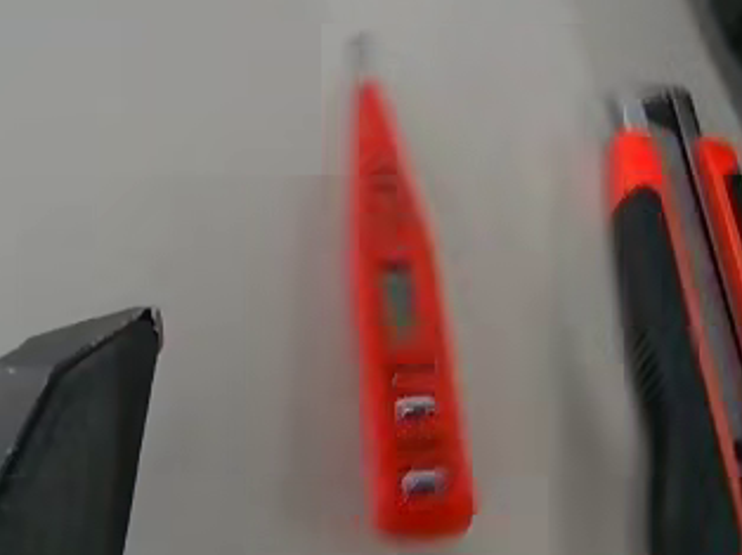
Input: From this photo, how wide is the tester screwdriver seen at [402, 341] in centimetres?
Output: 1.5
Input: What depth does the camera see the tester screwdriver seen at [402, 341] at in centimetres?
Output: 16.2
